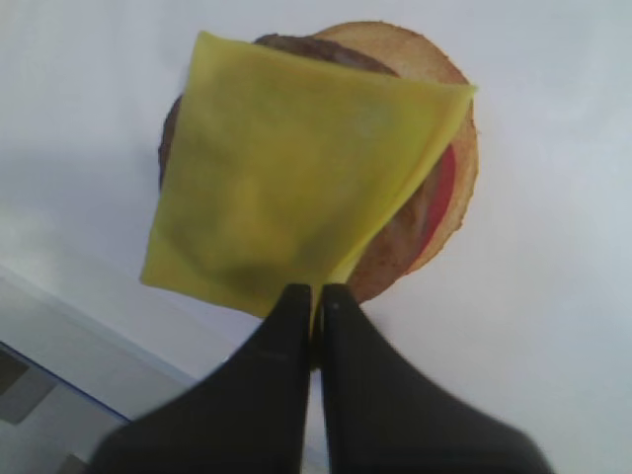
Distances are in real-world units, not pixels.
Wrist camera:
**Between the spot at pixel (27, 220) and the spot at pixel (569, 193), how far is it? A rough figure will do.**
Around 9 in.

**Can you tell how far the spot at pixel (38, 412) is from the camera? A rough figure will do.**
Looks like 8 in.

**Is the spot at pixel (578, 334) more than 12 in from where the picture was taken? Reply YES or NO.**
NO

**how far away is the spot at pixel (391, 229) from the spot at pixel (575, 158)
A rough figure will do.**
Somewhere around 3 in.

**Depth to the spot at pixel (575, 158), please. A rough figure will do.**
It's about 7 in away.

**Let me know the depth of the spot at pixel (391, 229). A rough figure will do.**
6 in, roughly.

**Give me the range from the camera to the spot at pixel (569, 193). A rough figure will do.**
Close to 7 in.

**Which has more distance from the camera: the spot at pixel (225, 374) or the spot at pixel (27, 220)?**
That's the spot at pixel (27, 220).

